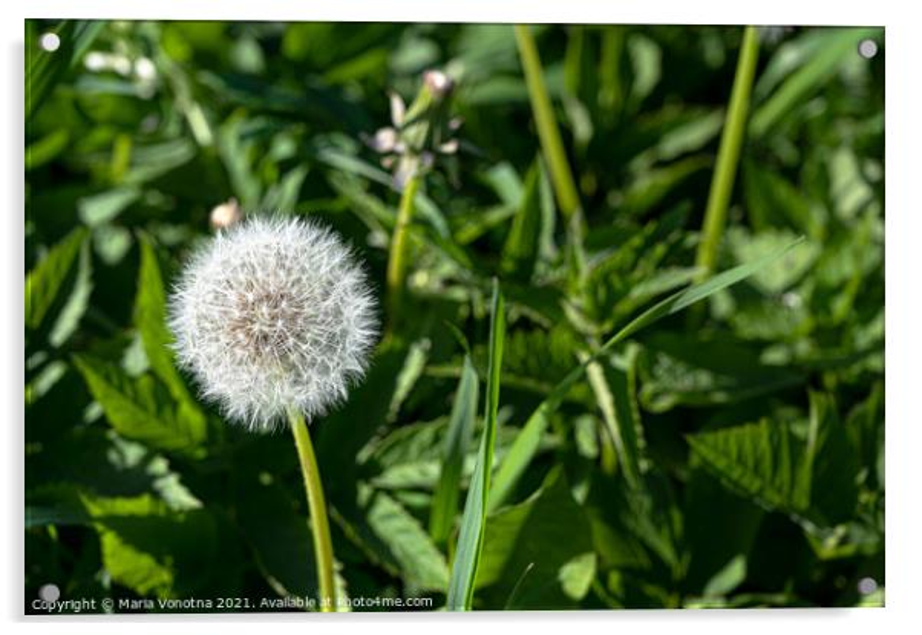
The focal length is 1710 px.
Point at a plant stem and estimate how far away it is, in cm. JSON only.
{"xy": [726, 155], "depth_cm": 46.8}
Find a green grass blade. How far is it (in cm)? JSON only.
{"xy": [481, 473], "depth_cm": 35.7}
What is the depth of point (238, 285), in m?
0.34
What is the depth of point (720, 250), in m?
0.47
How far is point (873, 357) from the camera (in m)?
0.45
